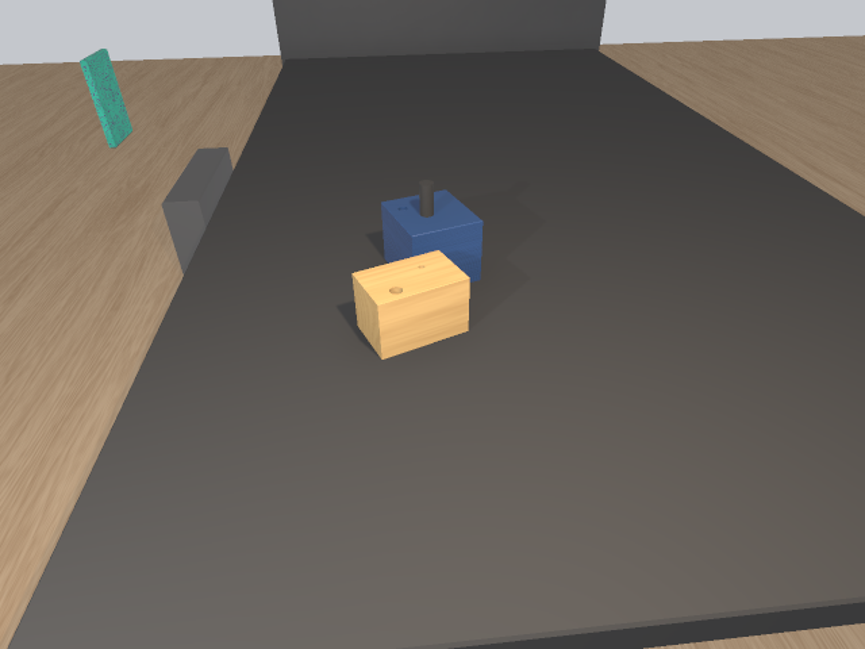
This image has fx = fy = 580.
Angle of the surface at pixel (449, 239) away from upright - 0 degrees
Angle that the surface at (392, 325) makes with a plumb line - 0 degrees
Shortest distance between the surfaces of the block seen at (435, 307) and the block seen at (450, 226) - 1.7 centimeters
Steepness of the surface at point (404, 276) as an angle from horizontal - 0 degrees
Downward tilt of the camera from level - 36 degrees
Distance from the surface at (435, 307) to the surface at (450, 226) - 9.6 centimeters
